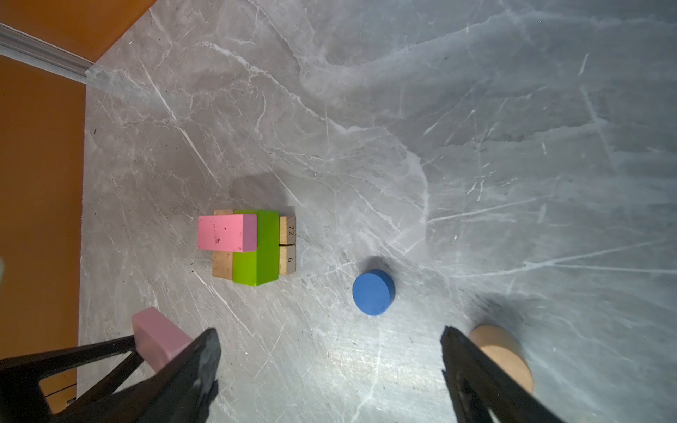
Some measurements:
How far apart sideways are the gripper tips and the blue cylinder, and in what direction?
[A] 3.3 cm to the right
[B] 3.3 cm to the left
A
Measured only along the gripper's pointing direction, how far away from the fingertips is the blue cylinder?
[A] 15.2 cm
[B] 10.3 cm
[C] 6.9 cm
C
